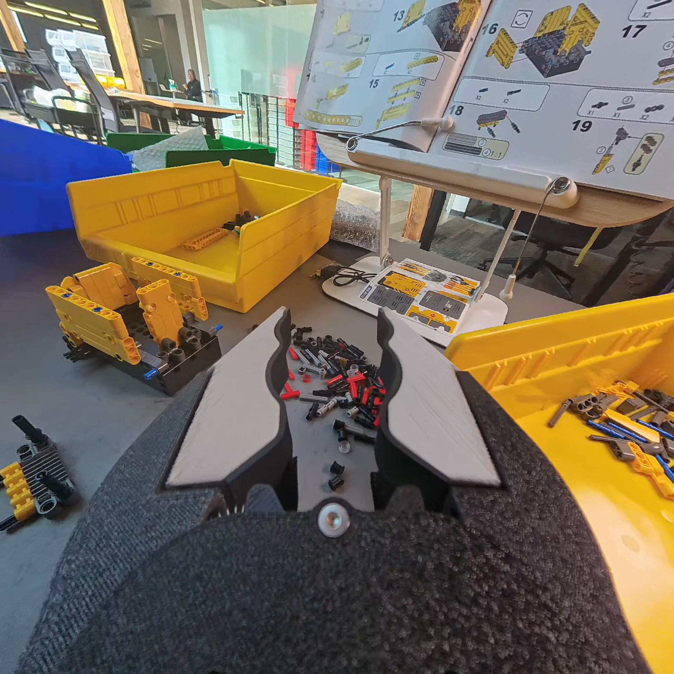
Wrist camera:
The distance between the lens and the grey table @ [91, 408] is 21.0 cm.
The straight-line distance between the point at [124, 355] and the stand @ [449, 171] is 29.5 cm.
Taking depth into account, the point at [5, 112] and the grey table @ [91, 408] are 689.2 cm apart.
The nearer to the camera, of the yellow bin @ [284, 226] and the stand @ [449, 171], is the stand.
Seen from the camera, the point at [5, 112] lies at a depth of 410.4 cm.
